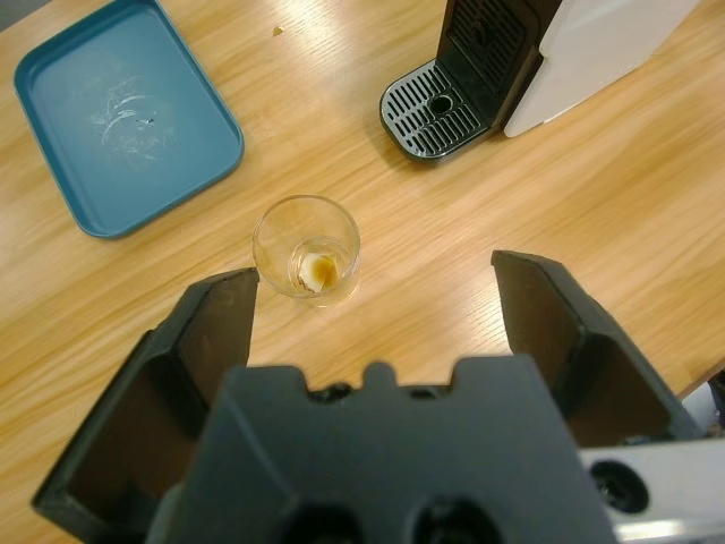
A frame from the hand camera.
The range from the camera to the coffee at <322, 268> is 30.0 cm.
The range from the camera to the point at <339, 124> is 32.1 cm.
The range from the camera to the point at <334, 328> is 29.4 cm.
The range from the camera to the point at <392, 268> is 30.1 cm.
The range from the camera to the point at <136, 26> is 33.8 cm.
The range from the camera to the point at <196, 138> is 31.8 cm.
